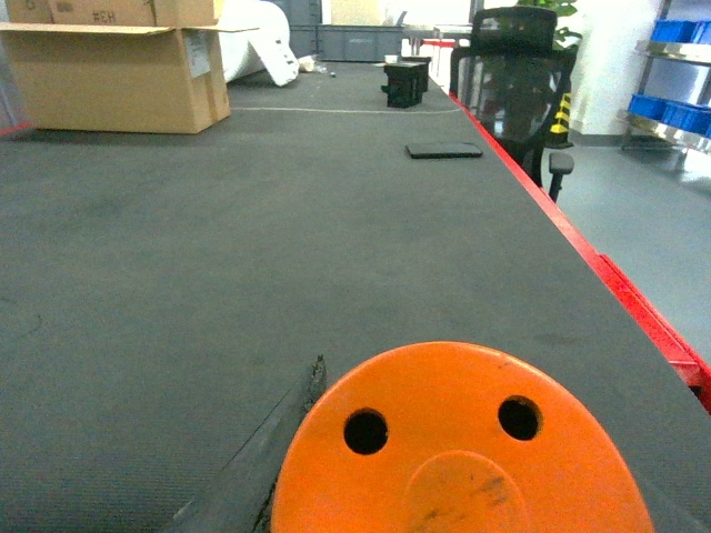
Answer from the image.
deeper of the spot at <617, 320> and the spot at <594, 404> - the spot at <617, 320>
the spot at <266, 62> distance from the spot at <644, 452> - 192.4 cm
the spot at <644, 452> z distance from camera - 34.8 cm
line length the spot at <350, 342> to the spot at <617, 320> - 29.7 cm
